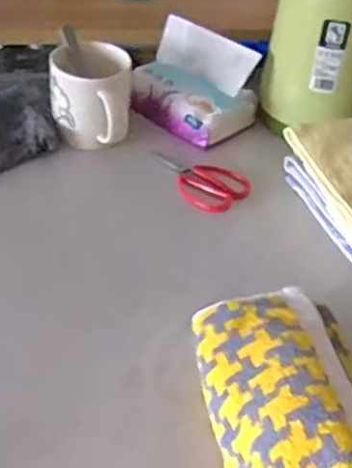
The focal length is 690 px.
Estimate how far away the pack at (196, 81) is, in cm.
80.4
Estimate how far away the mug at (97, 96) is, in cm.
75.7
